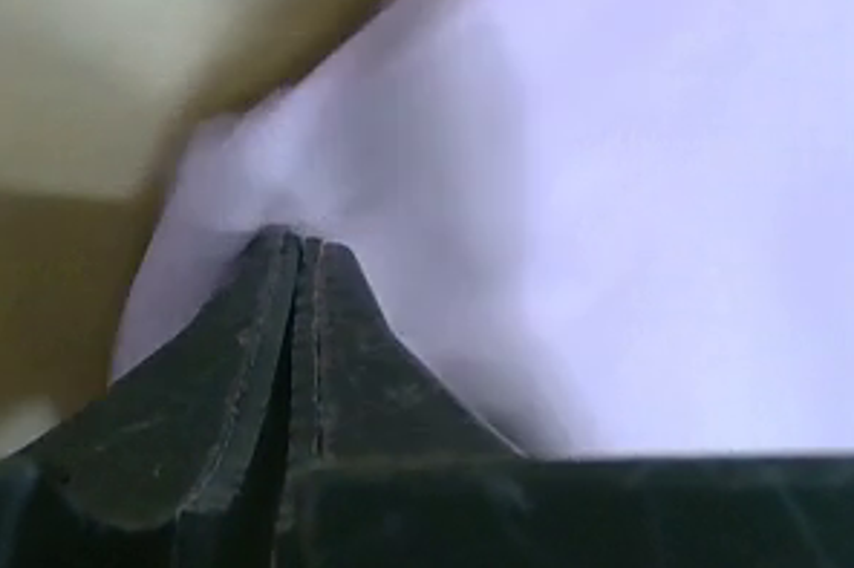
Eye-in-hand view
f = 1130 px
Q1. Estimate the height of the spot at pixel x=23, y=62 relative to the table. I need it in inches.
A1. 0.0 inches

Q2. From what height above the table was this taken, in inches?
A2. 4.9 inches

